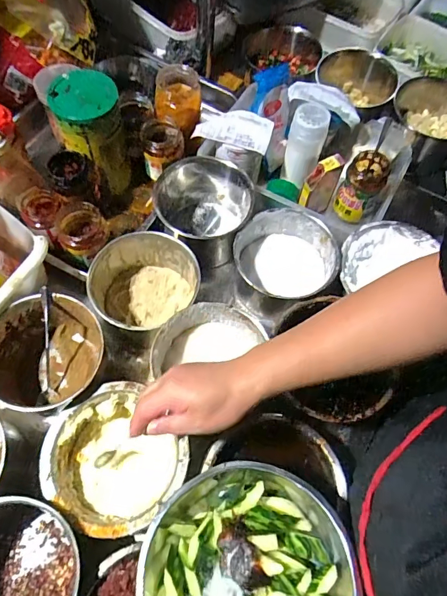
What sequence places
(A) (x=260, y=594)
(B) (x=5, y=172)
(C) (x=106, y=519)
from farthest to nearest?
(B) (x=5, y=172) > (C) (x=106, y=519) > (A) (x=260, y=594)

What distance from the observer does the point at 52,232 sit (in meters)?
0.668

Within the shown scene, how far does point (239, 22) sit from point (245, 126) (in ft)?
1.002

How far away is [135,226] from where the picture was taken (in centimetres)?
74.8

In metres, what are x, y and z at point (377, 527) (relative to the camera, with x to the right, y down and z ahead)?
(0.133, 0.198, 0.367)

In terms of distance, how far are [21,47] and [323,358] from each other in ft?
2.524

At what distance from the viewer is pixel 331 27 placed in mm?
869

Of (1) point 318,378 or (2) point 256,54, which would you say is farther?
(2) point 256,54

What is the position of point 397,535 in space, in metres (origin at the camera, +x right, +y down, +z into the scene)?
(0.133, 0.182, 0.325)

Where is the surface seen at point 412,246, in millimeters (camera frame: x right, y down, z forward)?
(299, -81, 671)

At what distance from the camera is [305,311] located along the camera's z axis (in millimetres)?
601

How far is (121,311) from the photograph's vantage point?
66.1cm

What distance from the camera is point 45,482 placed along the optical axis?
0.490 meters

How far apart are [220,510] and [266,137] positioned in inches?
21.89

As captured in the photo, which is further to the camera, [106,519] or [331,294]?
[331,294]

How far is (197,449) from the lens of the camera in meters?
0.517

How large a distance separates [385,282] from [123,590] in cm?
42.3

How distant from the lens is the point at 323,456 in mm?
539

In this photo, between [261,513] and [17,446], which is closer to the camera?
[261,513]

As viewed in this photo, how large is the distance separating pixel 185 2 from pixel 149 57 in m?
0.222

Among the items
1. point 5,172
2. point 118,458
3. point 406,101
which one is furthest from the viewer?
point 406,101

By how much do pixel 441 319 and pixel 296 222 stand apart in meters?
0.328

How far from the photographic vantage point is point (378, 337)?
41.1 centimetres
